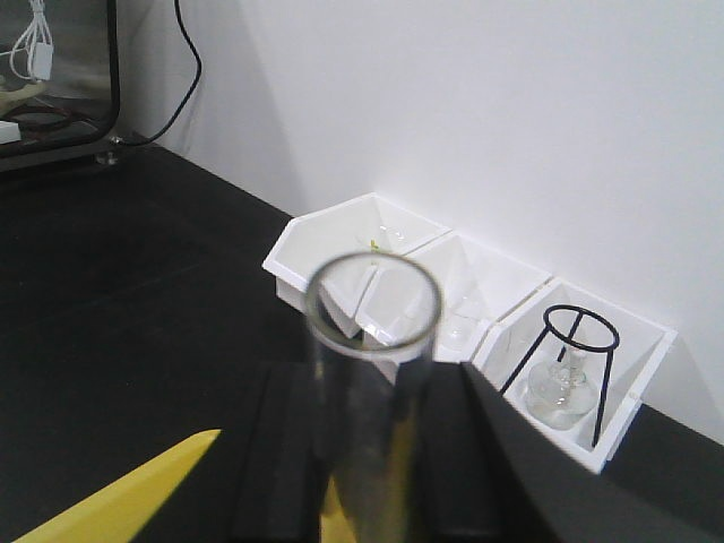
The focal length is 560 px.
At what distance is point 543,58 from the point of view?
0.686m

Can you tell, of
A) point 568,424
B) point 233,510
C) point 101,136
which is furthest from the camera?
point 101,136

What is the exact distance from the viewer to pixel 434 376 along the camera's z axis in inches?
4.11

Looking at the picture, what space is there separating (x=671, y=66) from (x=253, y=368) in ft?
1.889

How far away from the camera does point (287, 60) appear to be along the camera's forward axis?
0.945 meters

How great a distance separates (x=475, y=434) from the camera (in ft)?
0.304

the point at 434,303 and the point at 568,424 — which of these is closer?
the point at 434,303

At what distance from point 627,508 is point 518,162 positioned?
71.3 centimetres

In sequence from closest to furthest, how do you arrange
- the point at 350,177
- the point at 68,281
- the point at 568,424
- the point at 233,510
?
the point at 233,510, the point at 568,424, the point at 68,281, the point at 350,177

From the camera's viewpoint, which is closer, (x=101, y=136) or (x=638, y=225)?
(x=638, y=225)

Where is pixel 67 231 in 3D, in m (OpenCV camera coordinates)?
(-0.460, -0.035, 0.879)

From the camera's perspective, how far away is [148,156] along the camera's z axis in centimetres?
119.1

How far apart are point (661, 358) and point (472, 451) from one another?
62.8cm

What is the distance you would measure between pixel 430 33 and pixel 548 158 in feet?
0.778

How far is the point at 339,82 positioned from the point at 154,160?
1.651ft

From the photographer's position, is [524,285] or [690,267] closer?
[690,267]

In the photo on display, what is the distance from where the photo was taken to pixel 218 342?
2.309ft

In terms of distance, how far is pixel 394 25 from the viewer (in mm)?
801

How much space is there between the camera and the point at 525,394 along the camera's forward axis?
2.195 ft

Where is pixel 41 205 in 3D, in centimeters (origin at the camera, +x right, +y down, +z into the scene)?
(-53.4, -8.1, 93.8)

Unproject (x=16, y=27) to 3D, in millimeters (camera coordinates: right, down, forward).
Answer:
(-564, -370, 917)

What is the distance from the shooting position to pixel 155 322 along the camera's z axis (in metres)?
0.718

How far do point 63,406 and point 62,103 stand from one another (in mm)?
657
